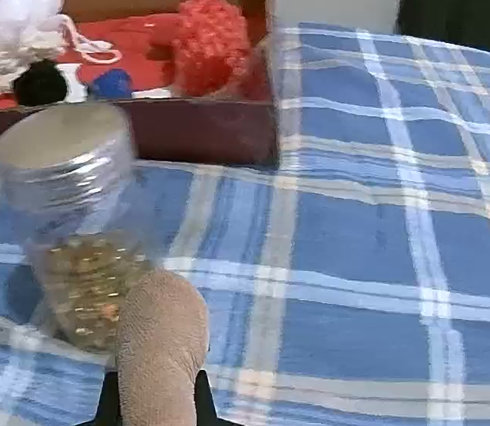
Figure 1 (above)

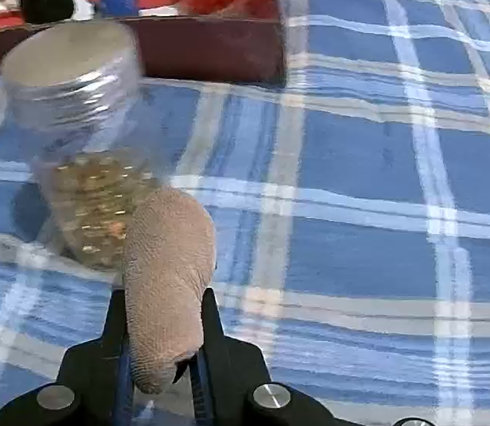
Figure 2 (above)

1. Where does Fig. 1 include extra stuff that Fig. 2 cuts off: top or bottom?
top
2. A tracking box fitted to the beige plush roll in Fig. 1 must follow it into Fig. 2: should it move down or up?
up
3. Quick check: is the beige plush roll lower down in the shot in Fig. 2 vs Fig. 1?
no
